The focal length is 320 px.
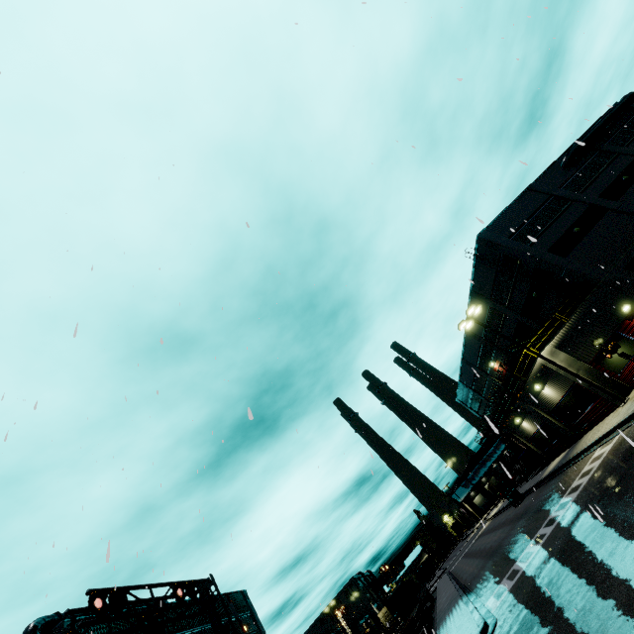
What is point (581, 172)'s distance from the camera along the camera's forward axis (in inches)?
1220

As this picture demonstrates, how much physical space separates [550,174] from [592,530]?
33.7 m

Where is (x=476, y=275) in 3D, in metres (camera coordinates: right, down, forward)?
(17.00, -4.37, 33.69)

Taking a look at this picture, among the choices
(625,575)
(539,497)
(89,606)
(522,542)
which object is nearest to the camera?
(625,575)

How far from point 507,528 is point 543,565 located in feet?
66.2

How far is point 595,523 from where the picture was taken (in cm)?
1026

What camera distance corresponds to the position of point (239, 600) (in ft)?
120

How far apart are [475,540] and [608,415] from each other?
140 feet

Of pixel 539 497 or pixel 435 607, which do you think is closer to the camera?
pixel 539 497

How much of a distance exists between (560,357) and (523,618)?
16.5 meters

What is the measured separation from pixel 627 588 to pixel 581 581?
2616mm

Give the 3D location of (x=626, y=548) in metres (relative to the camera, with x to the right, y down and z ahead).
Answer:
(7.27, 5.43, 7.44)

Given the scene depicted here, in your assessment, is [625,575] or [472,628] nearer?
[625,575]

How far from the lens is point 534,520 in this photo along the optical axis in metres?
19.7

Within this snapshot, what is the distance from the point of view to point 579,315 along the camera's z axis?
75.0 feet

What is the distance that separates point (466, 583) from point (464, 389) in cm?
3317

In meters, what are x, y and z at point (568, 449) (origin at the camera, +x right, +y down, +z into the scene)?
(21.05, 11.09, 26.58)

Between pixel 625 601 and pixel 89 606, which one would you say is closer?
pixel 625 601

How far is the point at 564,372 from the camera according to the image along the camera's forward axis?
21.4 metres

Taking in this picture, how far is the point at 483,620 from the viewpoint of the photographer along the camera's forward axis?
40.7 feet

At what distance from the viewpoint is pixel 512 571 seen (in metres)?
15.6

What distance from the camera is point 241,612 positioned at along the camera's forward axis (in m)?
35.3

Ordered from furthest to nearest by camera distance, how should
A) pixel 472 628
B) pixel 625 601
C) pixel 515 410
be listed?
1. pixel 515 410
2. pixel 472 628
3. pixel 625 601
